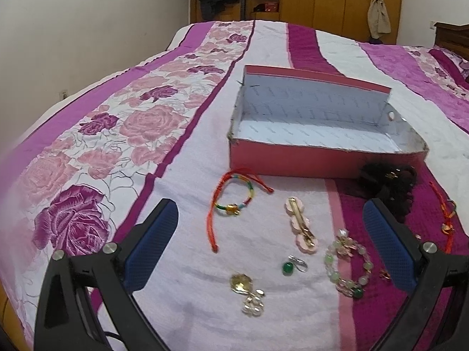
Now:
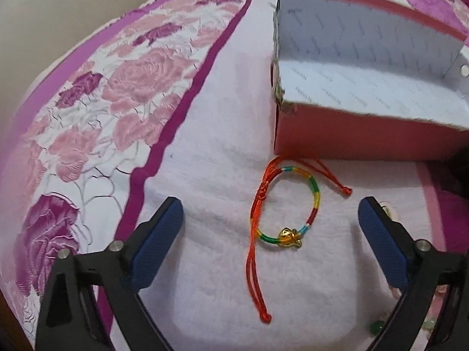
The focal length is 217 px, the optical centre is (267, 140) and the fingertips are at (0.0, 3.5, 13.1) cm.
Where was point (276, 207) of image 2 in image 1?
[228, 195]
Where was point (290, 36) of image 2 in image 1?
[251, 103]
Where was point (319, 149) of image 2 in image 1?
[256, 167]
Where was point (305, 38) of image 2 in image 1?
[262, 105]
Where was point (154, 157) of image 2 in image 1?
[160, 169]
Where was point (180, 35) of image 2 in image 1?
[177, 97]
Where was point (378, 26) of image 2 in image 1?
[317, 93]
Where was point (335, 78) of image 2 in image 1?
[278, 131]
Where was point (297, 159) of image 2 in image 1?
[242, 173]
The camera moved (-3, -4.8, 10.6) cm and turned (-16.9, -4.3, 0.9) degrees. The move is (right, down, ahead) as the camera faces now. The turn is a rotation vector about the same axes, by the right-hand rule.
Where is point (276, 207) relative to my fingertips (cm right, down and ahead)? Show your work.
Same point in image 1: (228, 195)
Lens distortion: small
Corrected for the turn = (228, 195) rotated by (16.9, 4.3, -0.9) degrees = (246, 130)
Parallax in y = 130 - 207 = -77 px
Pixels from centre = 130 - 140 = -10 px
Depth = (focal length · move down - pixels from centre · move ahead) / parallax = (217 · (-4.8) - (-10) · 10.6) / (-77) = (-1041.6 - (-106)) / (-77) = -935.6 / (-77) = 12.2 cm
Right of the camera = (x - centre x) · depth / focal length = (276 - 267) · 12.2 / 217 = 0.5 cm
Down from the camera = (y - centre y) · depth / focal length = (207 - 140) · 12.2 / 217 = 3.8 cm
Offset = (right, down, depth) - fingertips = (0.5, 3.8, 12.2) - (0.0, 3.5, 13.1) = (0.5, 0.3, -0.9) cm
Between the fingers? yes
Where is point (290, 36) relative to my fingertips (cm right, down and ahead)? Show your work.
Same point in image 1: (251, 103)
Lens distortion: too large to triangulate
Depth by eye ≈ 23.3 cm
Right of the camera ≈ 2.7 cm
Down from the camera ≈ -12.3 cm
Offset = (right, down, depth) - fingertips = (2.7, -12.3, 23.3) - (0.0, 3.5, 13.1) = (2.7, -15.8, 10.2) cm
Between the fingers? no
